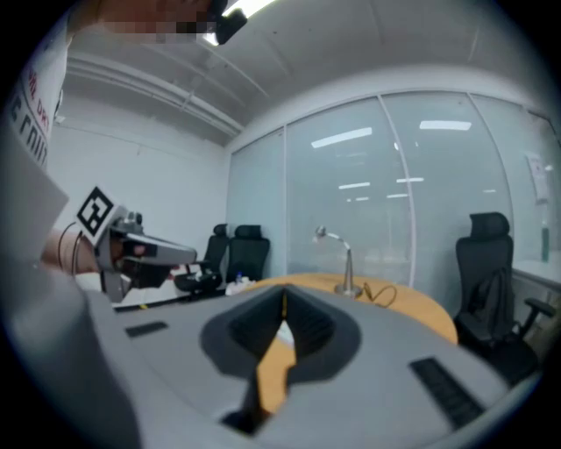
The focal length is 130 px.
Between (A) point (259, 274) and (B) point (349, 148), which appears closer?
(B) point (349, 148)

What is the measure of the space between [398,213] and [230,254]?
5.474 ft

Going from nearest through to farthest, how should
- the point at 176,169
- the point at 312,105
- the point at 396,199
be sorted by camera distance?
the point at 396,199 < the point at 312,105 < the point at 176,169

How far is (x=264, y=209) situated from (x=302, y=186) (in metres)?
0.531

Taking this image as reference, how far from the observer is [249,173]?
1.737 meters

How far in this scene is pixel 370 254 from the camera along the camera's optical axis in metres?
0.887

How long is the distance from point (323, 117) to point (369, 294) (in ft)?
5.322

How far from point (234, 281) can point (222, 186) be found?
1563 mm

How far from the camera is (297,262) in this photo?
123.1cm

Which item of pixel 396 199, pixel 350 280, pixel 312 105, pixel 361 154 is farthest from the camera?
pixel 312 105

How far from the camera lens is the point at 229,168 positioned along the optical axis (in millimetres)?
2034

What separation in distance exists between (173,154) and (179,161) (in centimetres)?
14.4

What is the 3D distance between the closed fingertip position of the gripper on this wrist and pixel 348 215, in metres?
1.056

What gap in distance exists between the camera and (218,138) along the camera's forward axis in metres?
2.112

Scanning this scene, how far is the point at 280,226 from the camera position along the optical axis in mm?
1378

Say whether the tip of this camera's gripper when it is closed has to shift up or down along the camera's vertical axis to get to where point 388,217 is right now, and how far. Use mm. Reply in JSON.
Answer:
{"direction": "up", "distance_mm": 78}

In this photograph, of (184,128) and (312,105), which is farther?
(184,128)

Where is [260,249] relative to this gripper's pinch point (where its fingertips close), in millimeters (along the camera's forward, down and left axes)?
(1264, 257, 228)

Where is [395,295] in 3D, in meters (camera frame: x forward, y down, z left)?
(0.512, 0.400, -0.597)

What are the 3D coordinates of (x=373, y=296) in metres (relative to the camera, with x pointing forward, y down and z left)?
(0.550, 0.399, -0.474)

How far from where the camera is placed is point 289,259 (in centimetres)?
128.4

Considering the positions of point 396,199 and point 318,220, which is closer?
point 396,199

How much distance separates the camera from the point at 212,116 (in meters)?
1.603

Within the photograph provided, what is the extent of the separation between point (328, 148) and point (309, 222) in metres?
0.735

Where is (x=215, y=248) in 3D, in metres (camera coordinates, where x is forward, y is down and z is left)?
(1.677, 0.389, 0.932)

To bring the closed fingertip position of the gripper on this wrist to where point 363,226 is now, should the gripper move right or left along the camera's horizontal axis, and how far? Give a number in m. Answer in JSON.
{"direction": "right", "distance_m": 0.636}

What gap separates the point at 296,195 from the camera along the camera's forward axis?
4.245 ft
